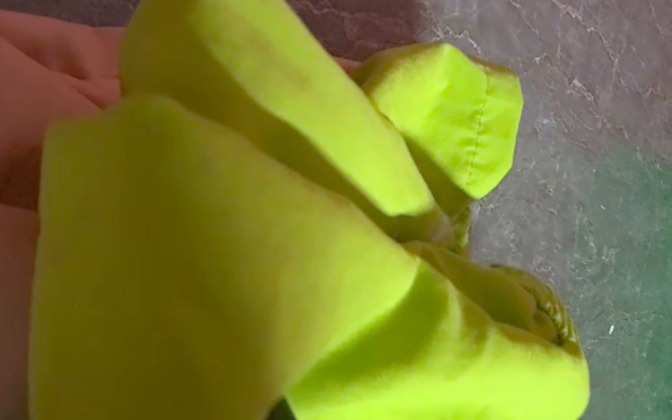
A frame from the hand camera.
Give me the direct distance from the surface at (511, 216) to the surface at (666, 185). Use metres. approx. 0.255 m
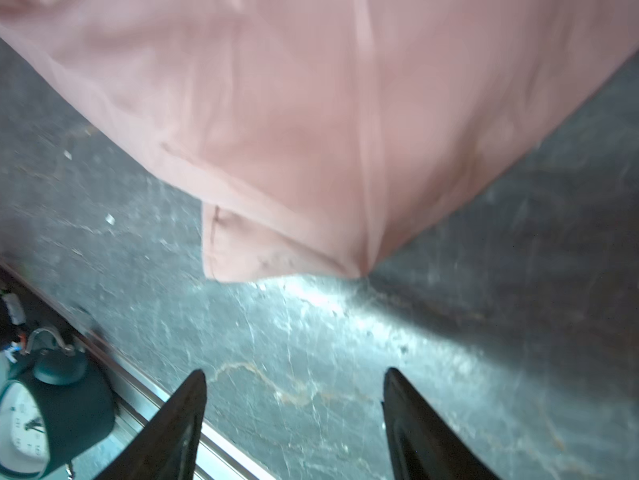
Give me the direct distance from the dark alarm clock at (36, 407) to the surface at (413, 80). Use metres. approx. 0.335 m
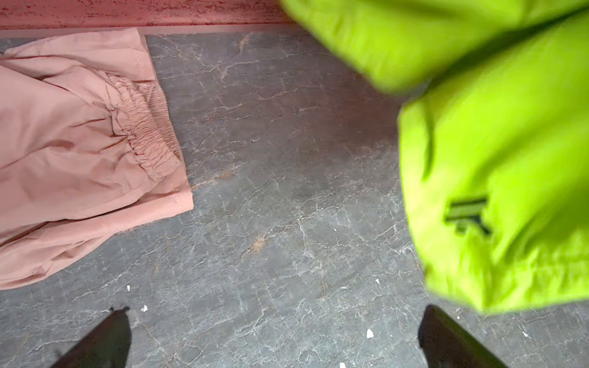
Give me the direct distance from the surface at (335, 331) to the surface at (377, 281). Use metres. approx. 0.082 m
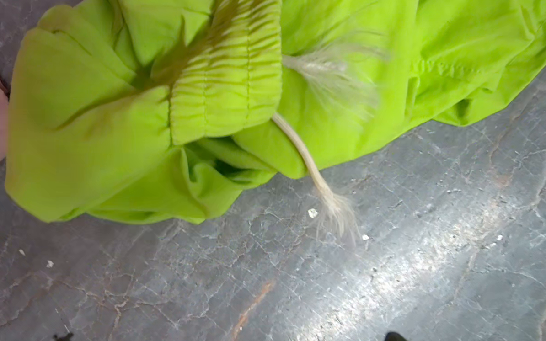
Give me the direct distance from the surface at (51, 111) to the surface at (195, 206). Use metres. approx. 0.092 m
